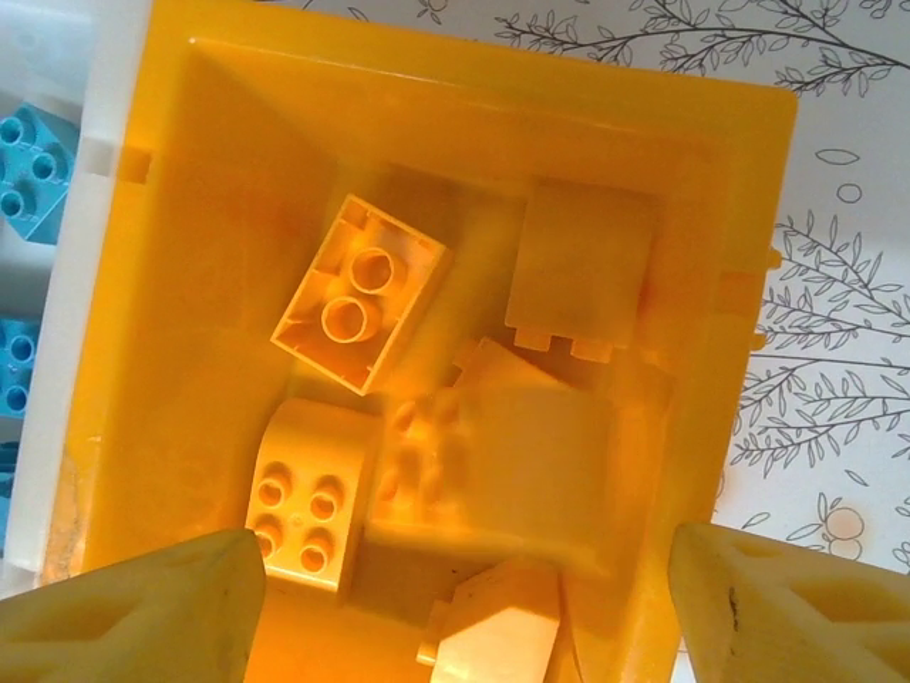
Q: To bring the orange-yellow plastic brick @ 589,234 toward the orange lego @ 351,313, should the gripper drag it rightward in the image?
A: no
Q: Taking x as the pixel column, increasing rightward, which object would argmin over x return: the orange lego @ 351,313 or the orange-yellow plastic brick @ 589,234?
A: the orange lego
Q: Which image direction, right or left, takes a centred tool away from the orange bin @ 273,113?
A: right
